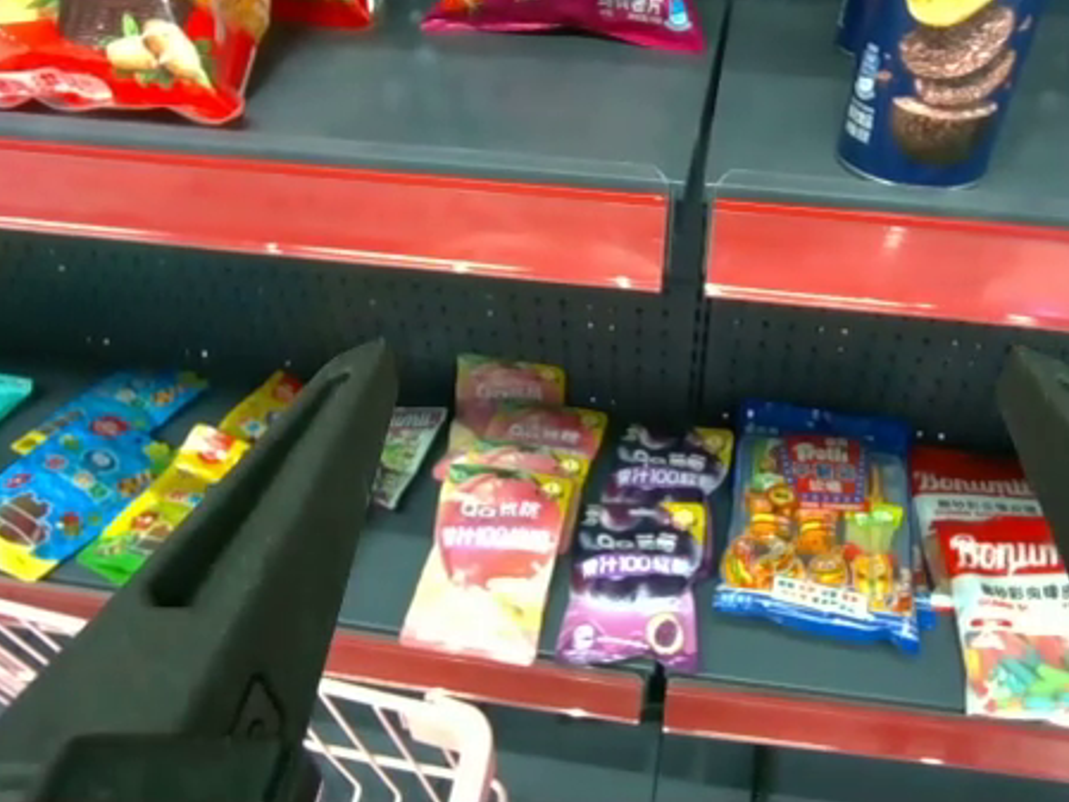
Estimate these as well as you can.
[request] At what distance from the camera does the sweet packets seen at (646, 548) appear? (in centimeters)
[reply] 65.9
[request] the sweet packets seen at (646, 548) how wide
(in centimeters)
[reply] 11.4
